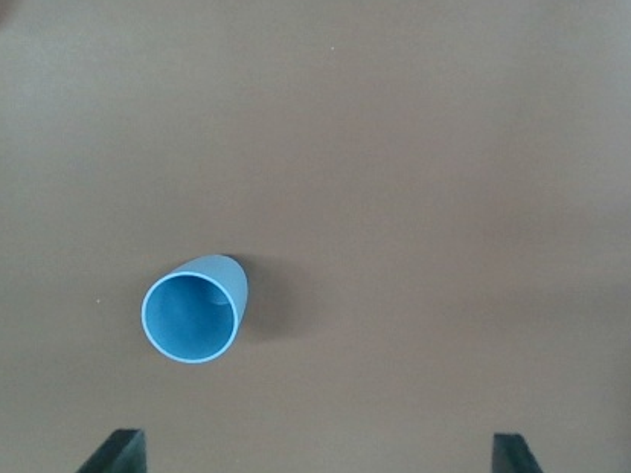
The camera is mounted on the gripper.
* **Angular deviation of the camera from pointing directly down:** 13 degrees
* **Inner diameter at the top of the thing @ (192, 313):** 6.8 cm
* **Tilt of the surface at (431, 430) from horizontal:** 0 degrees
